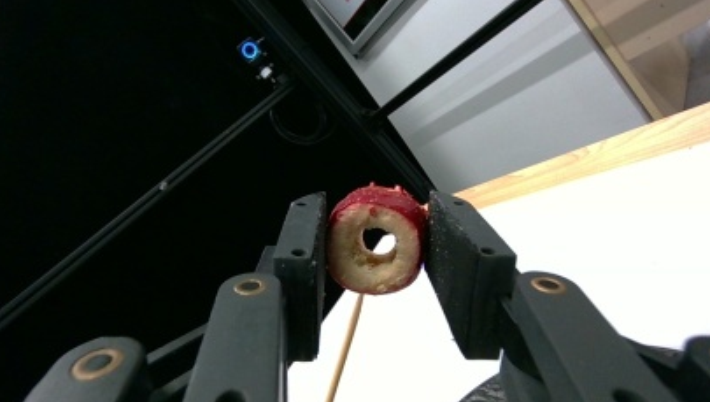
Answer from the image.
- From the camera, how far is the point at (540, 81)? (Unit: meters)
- 1.377 meters
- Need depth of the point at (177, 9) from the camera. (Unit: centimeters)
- 131.9 centimeters
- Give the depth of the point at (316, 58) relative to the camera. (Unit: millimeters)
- 1448 millimeters
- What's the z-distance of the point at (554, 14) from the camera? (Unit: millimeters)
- 1237 millimeters
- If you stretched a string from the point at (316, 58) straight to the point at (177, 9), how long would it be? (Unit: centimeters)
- 50.9 centimeters
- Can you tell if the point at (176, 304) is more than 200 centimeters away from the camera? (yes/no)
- no
